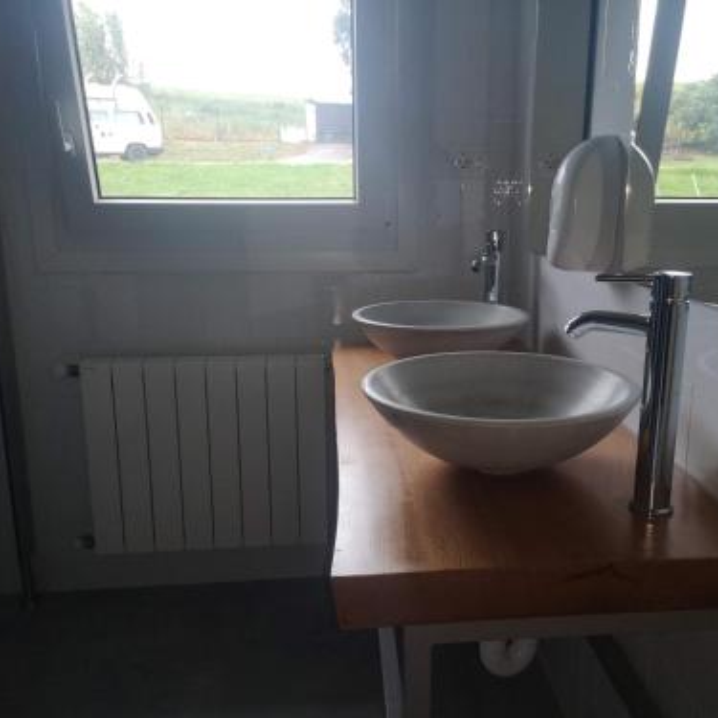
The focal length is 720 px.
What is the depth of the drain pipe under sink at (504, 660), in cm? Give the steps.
Endpoints: (479, 656), (536, 652)
Real span: about 10.7 cm
Span in pixels = sqrt((536 - 479)^2 + (656 - 652)^2) = 57 px
Distance from the camera = focal length * real span / span in pixels = 720 * 10.7 / 57 = 135.2 cm
